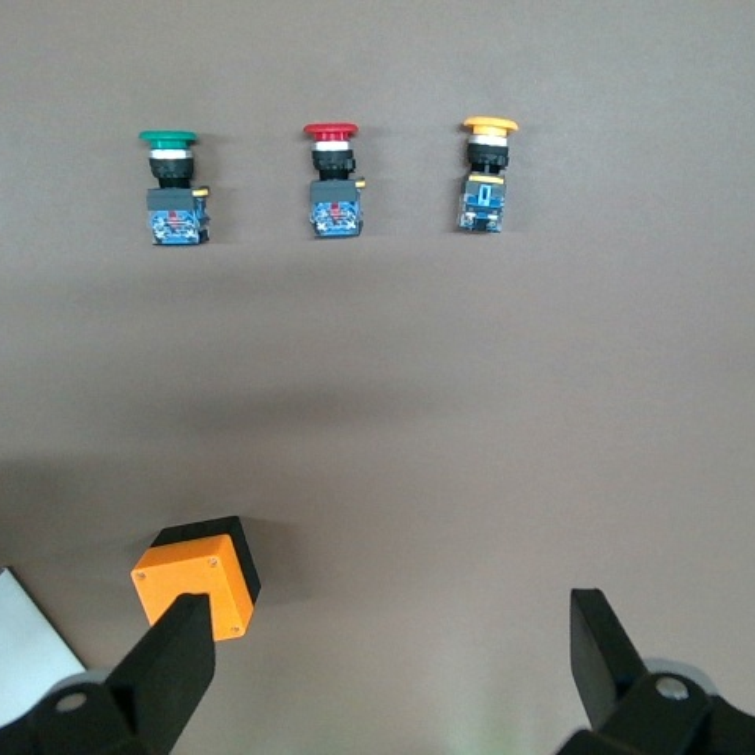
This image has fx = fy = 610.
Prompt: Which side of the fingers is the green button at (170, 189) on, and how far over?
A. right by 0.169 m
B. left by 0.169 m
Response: B. left by 0.169 m

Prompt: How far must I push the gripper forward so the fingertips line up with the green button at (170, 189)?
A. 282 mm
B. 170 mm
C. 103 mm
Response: A. 282 mm

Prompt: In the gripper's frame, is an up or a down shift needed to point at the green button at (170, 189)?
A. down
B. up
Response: B. up

